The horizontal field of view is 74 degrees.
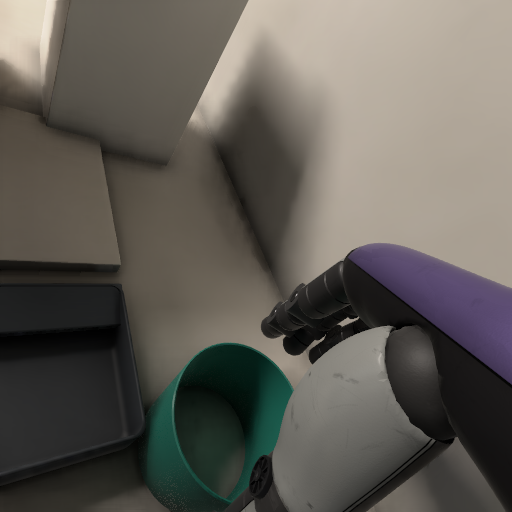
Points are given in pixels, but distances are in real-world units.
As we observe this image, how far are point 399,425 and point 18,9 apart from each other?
77.1cm

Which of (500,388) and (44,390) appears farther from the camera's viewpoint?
(44,390)

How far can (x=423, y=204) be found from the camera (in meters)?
0.327

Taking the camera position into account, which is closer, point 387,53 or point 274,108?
point 387,53

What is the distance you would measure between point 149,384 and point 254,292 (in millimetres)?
186

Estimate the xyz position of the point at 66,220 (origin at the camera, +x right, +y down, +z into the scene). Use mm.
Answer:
(-190, -36, 337)

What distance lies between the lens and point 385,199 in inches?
14.13

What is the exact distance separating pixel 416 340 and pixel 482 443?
0.120 feet

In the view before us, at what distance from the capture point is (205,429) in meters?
0.302

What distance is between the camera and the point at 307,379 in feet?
0.451

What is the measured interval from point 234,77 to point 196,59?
220mm

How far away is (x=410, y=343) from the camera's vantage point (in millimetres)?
117

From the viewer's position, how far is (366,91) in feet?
1.263

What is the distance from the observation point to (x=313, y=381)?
133mm

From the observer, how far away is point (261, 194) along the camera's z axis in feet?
1.711

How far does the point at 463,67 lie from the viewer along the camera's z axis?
1.005 feet

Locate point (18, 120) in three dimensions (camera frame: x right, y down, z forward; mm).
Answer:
(-271, -155, 383)

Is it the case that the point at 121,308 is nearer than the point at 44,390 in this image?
No

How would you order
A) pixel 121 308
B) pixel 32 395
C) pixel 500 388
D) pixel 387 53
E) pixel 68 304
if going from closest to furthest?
pixel 500 388, pixel 32 395, pixel 68 304, pixel 121 308, pixel 387 53

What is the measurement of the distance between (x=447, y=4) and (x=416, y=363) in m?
0.369

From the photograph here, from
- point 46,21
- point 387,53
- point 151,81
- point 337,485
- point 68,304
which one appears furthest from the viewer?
point 46,21

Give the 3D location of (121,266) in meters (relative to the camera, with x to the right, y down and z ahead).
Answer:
(-0.143, 0.011, 0.358)

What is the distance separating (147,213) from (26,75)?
0.265 metres
